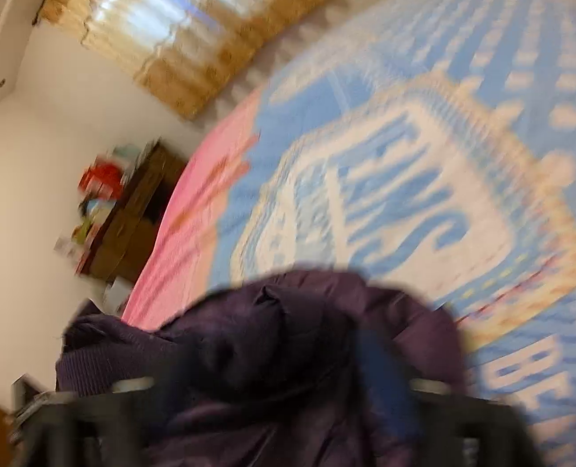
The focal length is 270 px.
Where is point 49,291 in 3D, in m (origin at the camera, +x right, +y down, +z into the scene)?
(-1.634, 0.350, 1.327)

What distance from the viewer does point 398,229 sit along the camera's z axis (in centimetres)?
18.1

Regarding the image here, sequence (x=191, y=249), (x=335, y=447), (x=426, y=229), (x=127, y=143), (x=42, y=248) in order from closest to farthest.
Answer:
(x=335, y=447) < (x=426, y=229) < (x=191, y=249) < (x=42, y=248) < (x=127, y=143)

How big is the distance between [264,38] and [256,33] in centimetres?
6.2

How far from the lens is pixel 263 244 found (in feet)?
0.99

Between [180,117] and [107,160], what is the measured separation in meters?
0.72

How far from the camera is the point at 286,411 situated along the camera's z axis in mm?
117

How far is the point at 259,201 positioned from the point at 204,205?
0.691 ft

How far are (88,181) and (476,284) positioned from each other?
233.1 centimetres

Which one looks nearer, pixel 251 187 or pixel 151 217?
pixel 251 187

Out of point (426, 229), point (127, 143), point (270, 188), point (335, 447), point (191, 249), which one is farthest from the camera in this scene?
point (127, 143)

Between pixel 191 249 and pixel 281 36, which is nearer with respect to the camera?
pixel 191 249

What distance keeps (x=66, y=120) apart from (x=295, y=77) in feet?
7.96

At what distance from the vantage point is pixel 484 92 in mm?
176

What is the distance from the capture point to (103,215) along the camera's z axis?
1.51m

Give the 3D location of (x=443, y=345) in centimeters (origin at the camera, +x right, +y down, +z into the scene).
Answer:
(6.6, 4.6, 9.6)

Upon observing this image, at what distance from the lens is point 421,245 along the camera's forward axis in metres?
0.16

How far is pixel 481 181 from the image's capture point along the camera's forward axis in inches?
5.75

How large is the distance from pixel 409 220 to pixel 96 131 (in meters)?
2.67

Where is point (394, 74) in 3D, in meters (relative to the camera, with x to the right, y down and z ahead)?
(0.143, -0.217, 0.305)

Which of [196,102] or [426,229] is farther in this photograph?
[196,102]

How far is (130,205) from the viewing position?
1.58m

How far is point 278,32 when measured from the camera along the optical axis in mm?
1394
